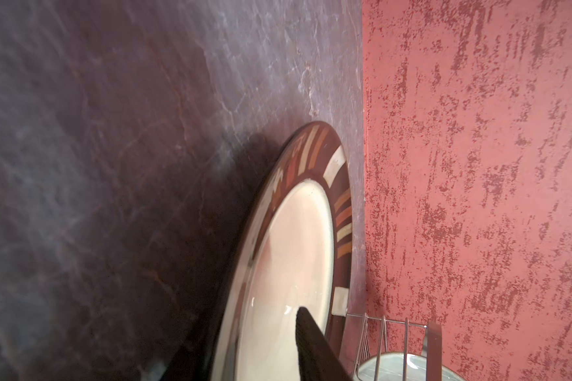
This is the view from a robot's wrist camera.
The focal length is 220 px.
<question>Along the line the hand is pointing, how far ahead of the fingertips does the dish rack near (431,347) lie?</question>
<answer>About 3.7 in, forward only.</answer>
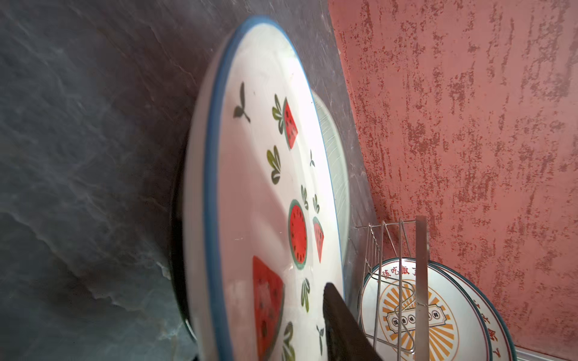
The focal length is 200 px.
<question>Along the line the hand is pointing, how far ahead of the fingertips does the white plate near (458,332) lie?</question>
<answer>About 4.4 in, forward only.</answer>
